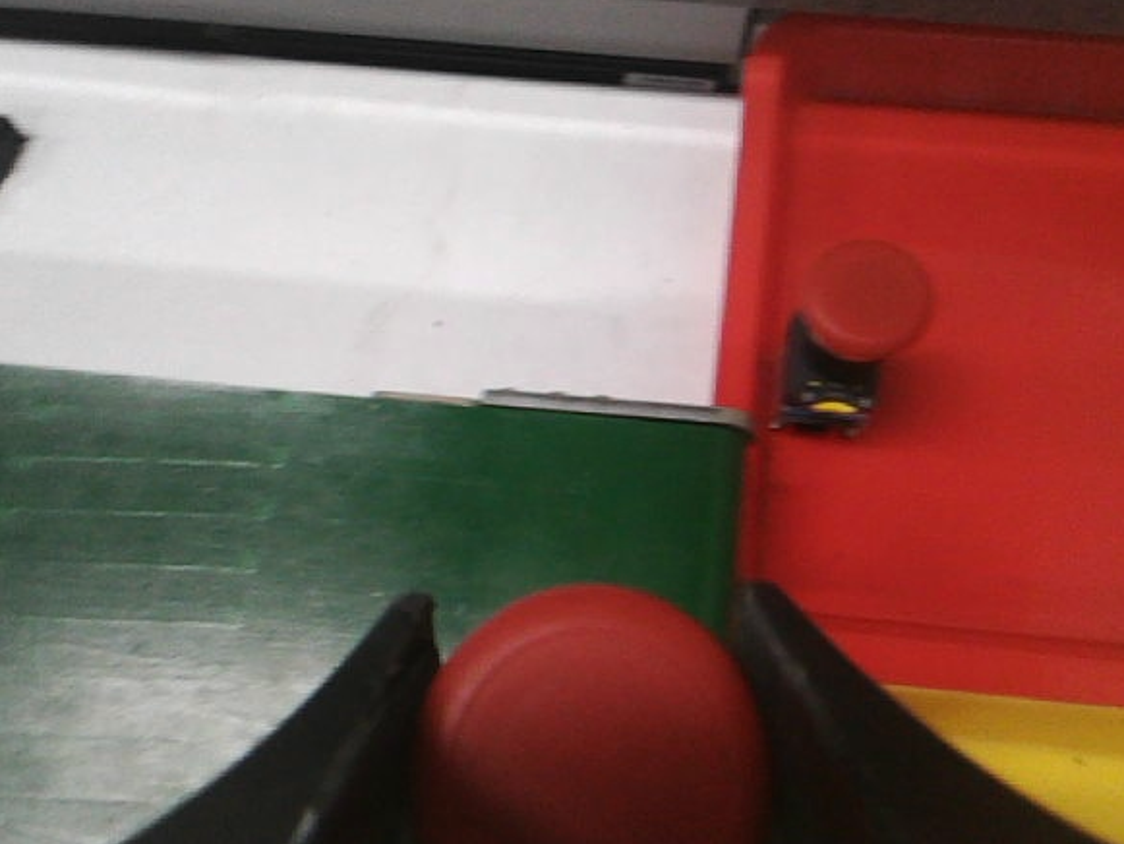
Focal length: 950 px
Suppose the red tray seen at (1005, 541) gets bumped rightward in the photo. Does that move it toward the centre?
(A) yes
(B) no
B
On which side should I place a label so it stays clear of the red button seen at (867, 299), left or right?
(A) left
(B) right
A
